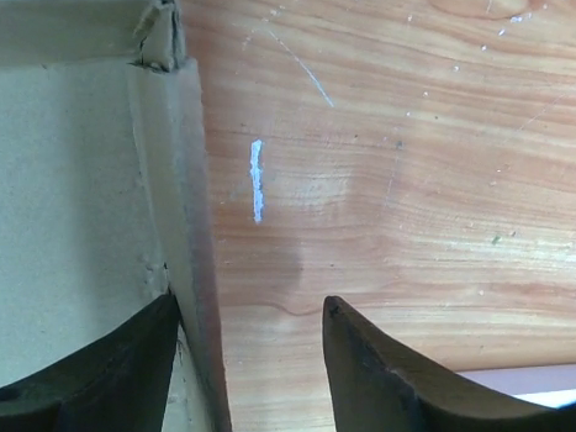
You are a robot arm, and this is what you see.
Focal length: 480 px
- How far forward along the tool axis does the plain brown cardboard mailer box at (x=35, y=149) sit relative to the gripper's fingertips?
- 1.5 cm.
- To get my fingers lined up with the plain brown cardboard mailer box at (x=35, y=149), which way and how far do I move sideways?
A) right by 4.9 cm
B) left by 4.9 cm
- B
